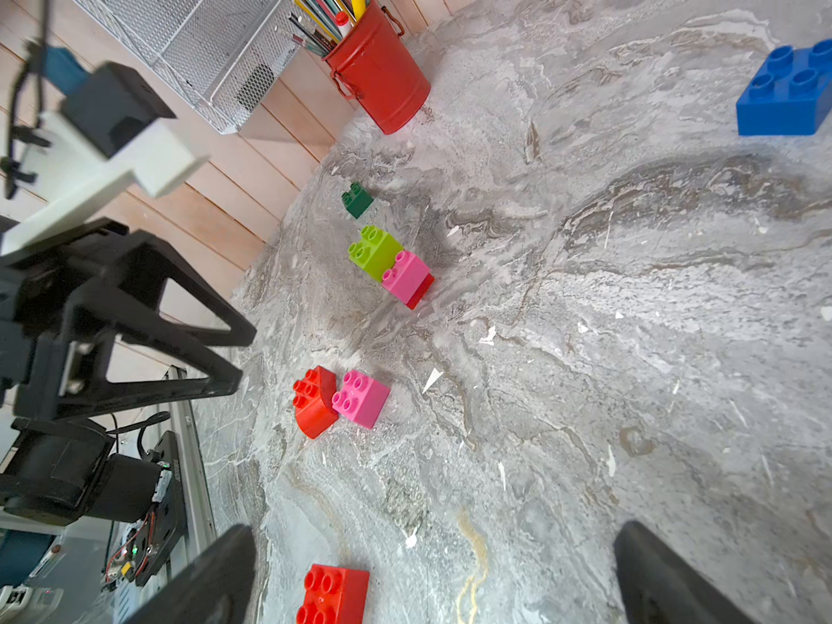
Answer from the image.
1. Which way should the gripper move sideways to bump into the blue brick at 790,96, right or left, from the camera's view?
right
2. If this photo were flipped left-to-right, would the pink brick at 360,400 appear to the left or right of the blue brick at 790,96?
right
